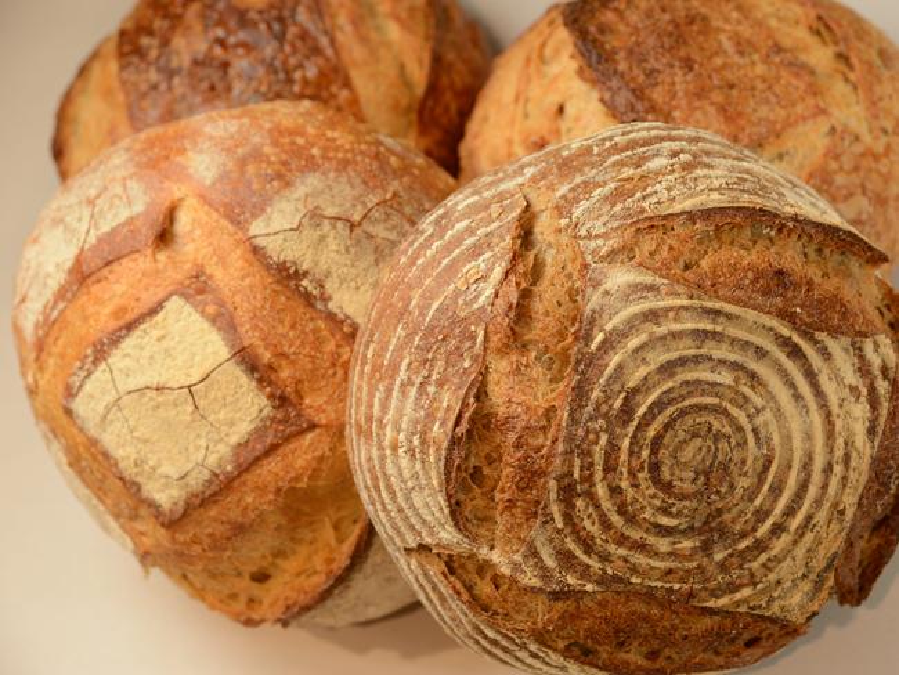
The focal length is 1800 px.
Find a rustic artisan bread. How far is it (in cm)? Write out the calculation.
Pixel: (221, 350)
Edges: (217, 114), (234, 616)
Size in pixels = √((234 - 217)² + (616 - 114)²) = 502 px
Physical size ≈ 21.0 cm
Depth = focal length · physical size / size in pixels = 1800 · 21.0 / 502 = 75.3 cm
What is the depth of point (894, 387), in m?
0.68
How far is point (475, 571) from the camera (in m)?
0.68
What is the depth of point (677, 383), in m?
0.64
